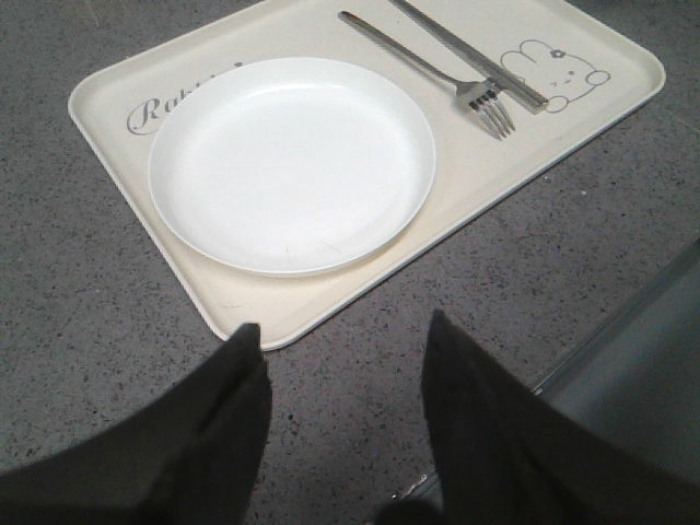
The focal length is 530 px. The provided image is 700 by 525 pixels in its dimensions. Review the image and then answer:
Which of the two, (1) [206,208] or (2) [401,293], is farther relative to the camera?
(1) [206,208]

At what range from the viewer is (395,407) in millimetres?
276

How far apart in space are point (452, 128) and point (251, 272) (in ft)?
0.588

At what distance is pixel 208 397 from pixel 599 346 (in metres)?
0.263

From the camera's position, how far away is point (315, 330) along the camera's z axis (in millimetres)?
300

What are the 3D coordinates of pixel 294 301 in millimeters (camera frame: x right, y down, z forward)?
(-32, 36, 309)

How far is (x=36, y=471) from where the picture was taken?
0.215 ft

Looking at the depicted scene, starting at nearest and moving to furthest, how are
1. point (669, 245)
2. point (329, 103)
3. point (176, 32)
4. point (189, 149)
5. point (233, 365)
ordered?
point (233, 365) → point (669, 245) → point (189, 149) → point (329, 103) → point (176, 32)

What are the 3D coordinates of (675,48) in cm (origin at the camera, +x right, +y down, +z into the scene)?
(25.6, -14.9, 42.6)

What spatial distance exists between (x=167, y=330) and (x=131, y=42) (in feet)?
0.886

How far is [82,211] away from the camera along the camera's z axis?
13.76 inches

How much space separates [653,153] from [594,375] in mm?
173

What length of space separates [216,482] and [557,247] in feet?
0.945

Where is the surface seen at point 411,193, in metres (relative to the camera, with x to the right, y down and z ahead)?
(0.039, -0.029, 0.343)

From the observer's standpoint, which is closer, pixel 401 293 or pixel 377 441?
pixel 377 441

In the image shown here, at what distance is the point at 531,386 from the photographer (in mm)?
281

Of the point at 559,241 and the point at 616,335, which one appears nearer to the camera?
the point at 616,335

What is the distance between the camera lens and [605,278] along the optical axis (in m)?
0.316

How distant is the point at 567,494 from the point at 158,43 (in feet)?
1.523

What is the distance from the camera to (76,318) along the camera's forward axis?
1.008 feet

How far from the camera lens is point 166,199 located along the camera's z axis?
1.103ft

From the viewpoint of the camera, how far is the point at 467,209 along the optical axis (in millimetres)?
343

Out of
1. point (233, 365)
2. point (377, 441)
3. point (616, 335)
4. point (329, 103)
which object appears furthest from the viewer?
point (329, 103)
